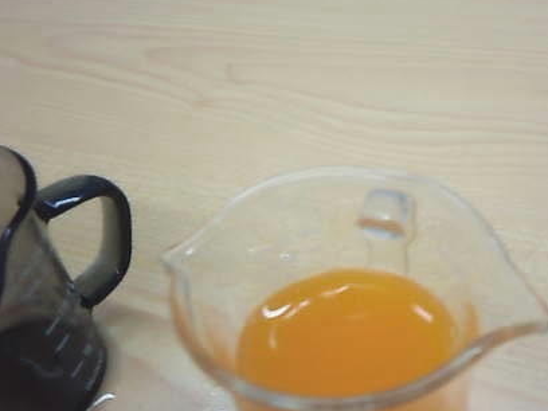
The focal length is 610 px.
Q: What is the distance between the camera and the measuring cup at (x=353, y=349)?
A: 5.1 in
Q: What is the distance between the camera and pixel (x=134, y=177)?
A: 9.7 in
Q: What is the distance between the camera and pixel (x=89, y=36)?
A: 14.1 in
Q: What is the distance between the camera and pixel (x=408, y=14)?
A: 13.0 in
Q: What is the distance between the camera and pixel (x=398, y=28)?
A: 12.6 in
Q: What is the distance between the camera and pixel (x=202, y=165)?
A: 9.8 in
